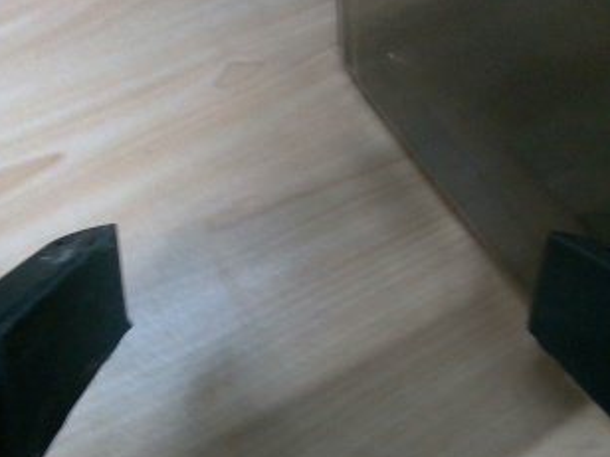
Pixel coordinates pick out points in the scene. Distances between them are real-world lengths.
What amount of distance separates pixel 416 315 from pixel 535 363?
0.113ft

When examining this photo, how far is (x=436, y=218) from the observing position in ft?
0.470

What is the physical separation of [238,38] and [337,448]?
6.34 inches

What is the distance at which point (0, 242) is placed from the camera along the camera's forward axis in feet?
0.466

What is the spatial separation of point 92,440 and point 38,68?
153 millimetres

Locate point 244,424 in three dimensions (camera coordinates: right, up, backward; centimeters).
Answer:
(-1.7, -5.4, -11.6)

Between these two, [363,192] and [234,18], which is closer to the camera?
[363,192]

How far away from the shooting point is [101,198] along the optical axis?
14.9 centimetres

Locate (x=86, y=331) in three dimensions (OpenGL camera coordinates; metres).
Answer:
(-0.039, -0.018, -0.074)

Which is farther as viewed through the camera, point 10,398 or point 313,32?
point 313,32

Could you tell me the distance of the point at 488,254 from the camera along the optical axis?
13.3 cm

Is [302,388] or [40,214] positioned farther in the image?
[40,214]

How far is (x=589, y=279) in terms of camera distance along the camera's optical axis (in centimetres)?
7.7

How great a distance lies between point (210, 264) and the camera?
0.137m

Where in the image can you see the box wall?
(541, 111)

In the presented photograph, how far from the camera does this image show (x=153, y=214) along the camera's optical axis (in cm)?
14.6

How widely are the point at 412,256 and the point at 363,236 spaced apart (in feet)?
0.055

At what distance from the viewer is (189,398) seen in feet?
0.392
